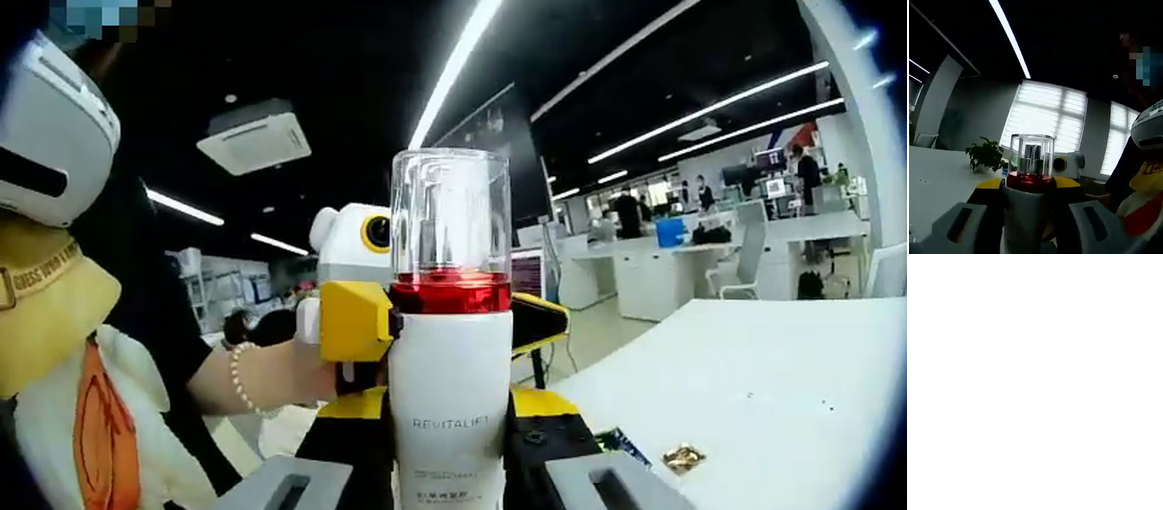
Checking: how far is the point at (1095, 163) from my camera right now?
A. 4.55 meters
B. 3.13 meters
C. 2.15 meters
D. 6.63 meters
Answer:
C.
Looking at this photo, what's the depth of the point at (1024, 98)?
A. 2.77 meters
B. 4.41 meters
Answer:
A.
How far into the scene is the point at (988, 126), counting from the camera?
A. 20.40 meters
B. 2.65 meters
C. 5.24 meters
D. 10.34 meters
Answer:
B.
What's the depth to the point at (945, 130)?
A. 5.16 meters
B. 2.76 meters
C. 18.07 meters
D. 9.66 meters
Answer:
B.
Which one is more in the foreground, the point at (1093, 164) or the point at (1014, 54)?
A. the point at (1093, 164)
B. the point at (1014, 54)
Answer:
B.
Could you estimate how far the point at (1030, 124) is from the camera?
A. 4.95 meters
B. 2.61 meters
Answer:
B.
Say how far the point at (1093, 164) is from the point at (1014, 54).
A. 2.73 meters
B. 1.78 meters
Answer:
A.
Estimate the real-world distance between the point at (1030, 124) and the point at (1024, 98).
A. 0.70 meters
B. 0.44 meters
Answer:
A.
